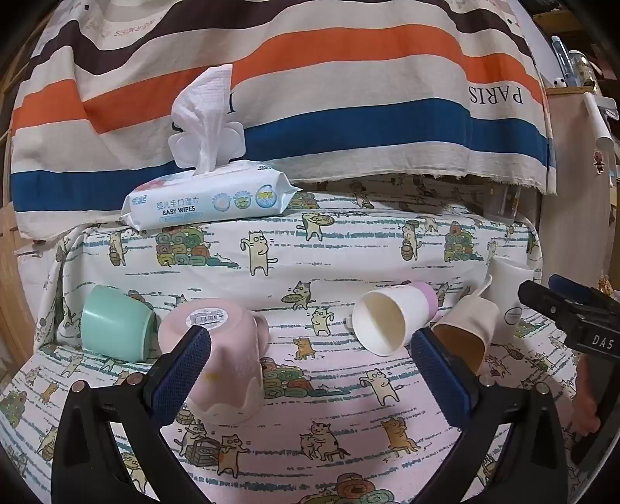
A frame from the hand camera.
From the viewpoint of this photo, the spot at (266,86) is 26.8 cm away.
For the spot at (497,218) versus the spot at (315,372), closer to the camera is the spot at (315,372).
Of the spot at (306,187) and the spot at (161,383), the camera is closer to the spot at (161,383).
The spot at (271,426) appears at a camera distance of 16.5 cm.
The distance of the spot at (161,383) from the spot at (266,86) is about 35.3 cm.
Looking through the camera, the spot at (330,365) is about 24.6 cm away.
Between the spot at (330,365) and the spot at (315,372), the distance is 2.1 cm.
